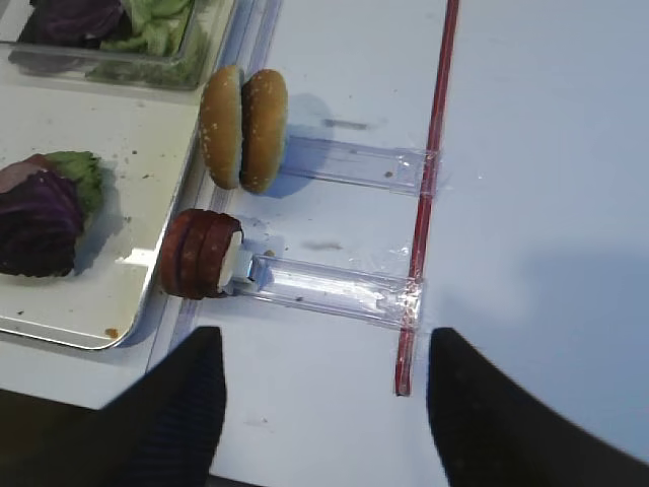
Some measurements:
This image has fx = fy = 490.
(1) Find the distance between the point at (132, 44) and the camera. [mm]
Solution: Around 446 mm.
(2) how far away is the point at (338, 286) from the camera in this shot
[mm]
Solution: Around 379 mm.
(3) Which one is more in the foreground, the point at (363, 28) or the point at (106, 255)?
Solution: The point at (106, 255).
(4) Compute the depth of the point at (399, 158) in camera coordinates. [mm]
Solution: Around 411 mm.
(5) what depth is the point at (440, 167) at
[mm]
Solution: Around 406 mm.
(6) Is the point at (273, 460) less than 200 mm out from the lens?
Solution: No.
